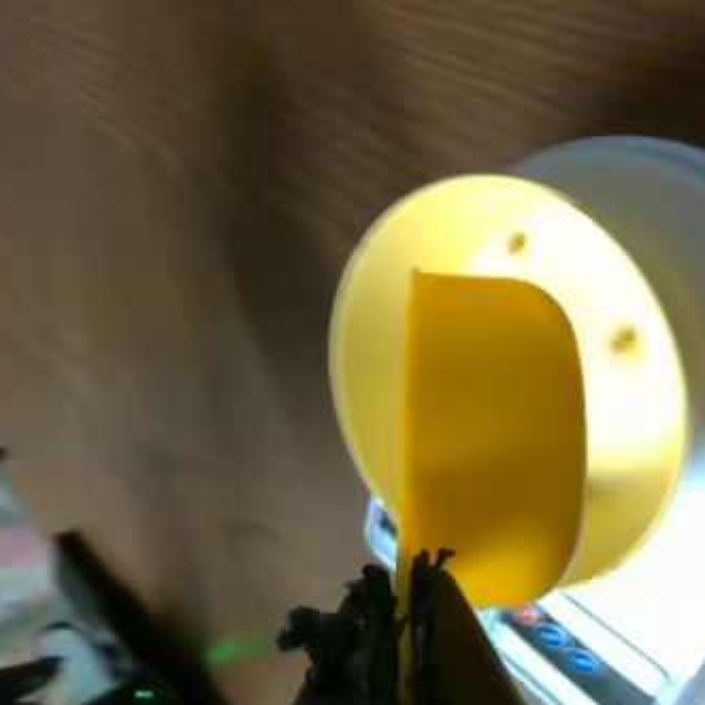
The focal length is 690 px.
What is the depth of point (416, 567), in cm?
8.9
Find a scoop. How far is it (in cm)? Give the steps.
Location: (495, 435)
Edge pixels: (401, 436), (586, 448)
Size in the image = √((586 − 401)² + (448 − 436)²) = 185 px
Real size ≈ 3.1 cm
Distance = focal length × real size / size in the image = 690 × 3.1 / 185 = 11.6 cm
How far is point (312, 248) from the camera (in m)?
0.353
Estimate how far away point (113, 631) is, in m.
0.584
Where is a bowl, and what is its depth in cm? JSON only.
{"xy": [642, 365], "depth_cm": 16.4}
